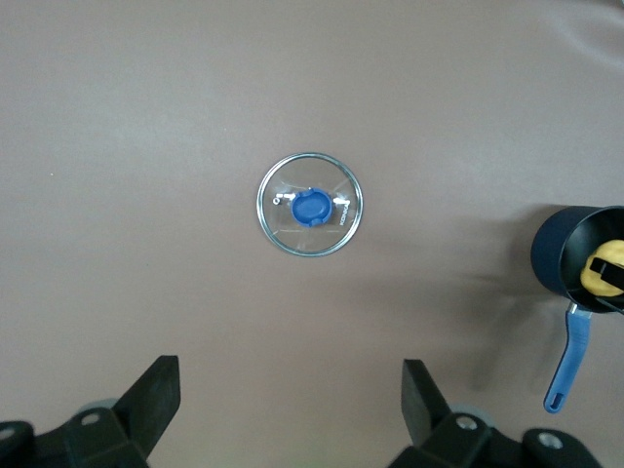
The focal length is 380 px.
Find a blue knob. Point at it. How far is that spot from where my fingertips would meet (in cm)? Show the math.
Where the fingertips would meet: pixel (291, 381), depth ≈ 16.4 cm
Blue knob: pixel (310, 205), depth ≈ 57.1 cm
Forward = object depth − fingertip depth = 57.1 − 16.4 = 40.7 cm
Right of the fingertips ≈ 0.3 cm
Down from the fingertips ≈ -11.2 cm
Straight-line distance = √(forward² + right² + down²) = √(40.7² + 0.3² + (-11.2)²) = 42.2 cm
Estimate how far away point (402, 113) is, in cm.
61.1
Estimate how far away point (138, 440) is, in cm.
12.1
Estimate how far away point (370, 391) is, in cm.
68.0
